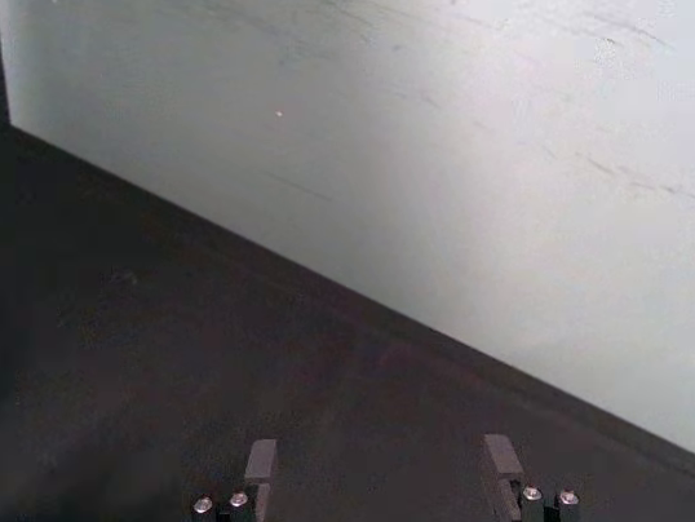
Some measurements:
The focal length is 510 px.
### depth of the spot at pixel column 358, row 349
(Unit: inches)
About 14.7 inches

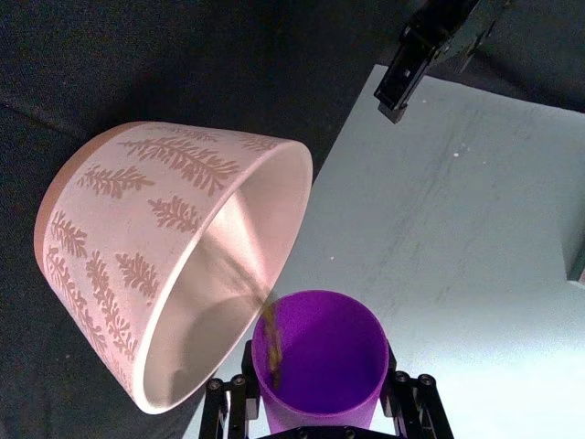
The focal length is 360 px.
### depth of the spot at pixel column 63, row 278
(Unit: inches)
About 5.4 inches

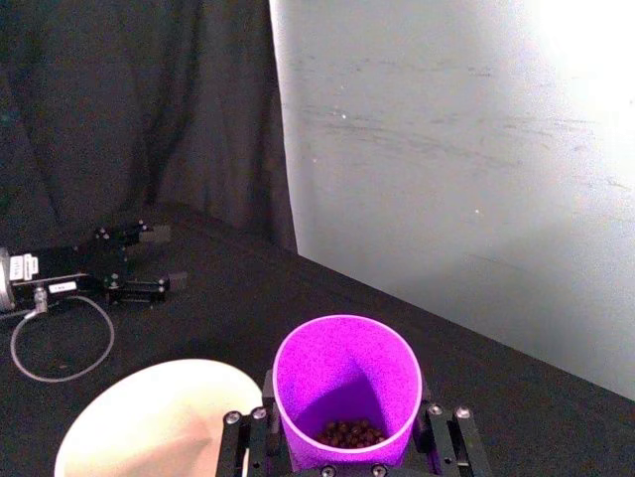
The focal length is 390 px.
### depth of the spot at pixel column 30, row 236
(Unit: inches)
About 30.0 inches

